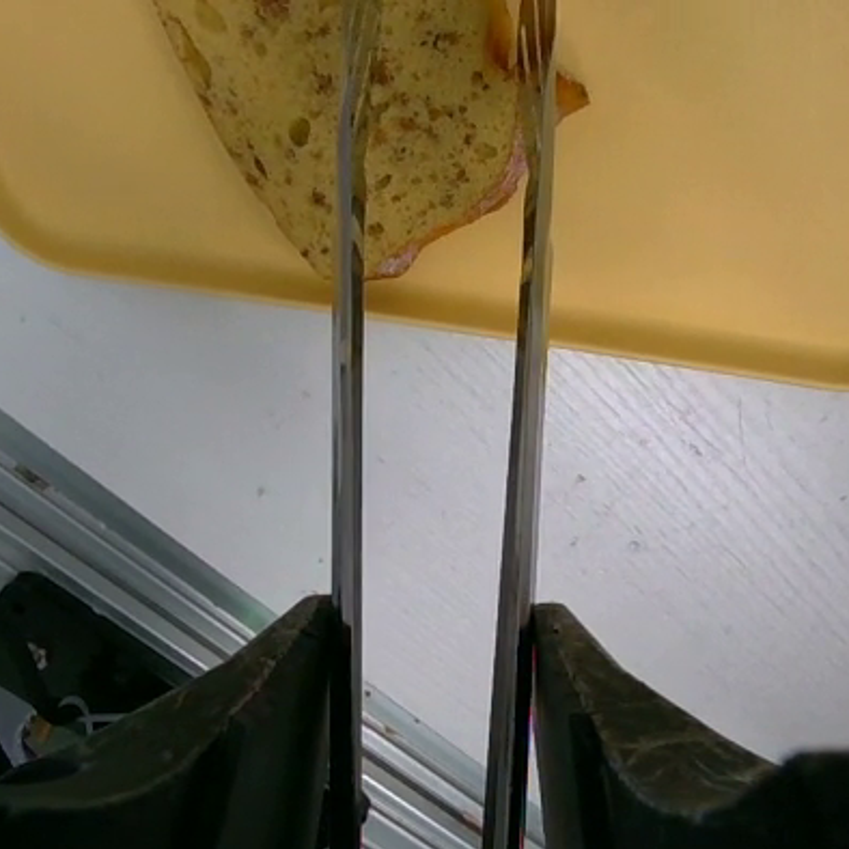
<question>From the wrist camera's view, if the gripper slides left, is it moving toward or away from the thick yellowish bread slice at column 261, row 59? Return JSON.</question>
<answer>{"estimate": "toward"}</answer>
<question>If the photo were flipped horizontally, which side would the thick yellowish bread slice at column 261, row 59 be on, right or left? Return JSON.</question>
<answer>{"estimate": "right"}</answer>
